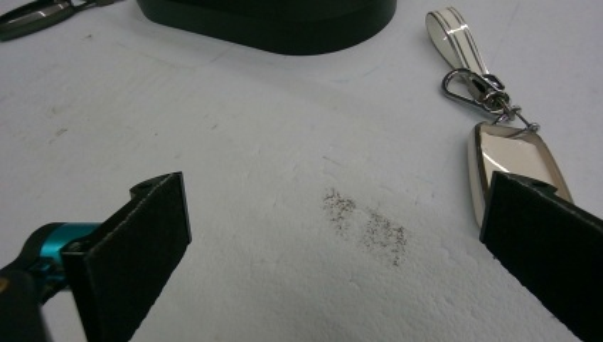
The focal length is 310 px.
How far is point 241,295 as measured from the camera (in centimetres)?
15.1

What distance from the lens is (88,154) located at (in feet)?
0.725

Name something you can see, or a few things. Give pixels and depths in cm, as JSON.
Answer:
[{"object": "white strap", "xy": [450, 33], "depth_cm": 21.6}, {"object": "pale fob", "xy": [514, 157], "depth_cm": 16.5}]

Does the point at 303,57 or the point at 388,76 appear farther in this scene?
the point at 303,57

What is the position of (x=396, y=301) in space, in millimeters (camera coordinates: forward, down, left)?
(140, 60, -43)

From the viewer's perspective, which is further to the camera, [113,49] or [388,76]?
[113,49]

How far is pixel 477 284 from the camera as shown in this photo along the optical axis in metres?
0.140

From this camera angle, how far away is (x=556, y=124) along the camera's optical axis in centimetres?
18.4

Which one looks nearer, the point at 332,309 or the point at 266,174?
the point at 332,309

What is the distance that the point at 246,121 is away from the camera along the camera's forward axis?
22.0cm

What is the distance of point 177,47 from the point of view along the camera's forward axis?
0.288m

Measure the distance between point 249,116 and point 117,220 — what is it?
0.543ft

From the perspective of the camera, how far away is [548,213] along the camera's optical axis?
0.233 ft

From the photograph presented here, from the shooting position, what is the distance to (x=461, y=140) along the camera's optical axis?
187 mm

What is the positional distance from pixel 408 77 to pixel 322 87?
6.3 centimetres

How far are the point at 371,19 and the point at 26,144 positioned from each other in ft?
0.938

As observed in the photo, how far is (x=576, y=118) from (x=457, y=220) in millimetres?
105

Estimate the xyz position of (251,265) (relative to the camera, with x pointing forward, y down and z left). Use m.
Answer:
(0.159, 0.049, 0.026)
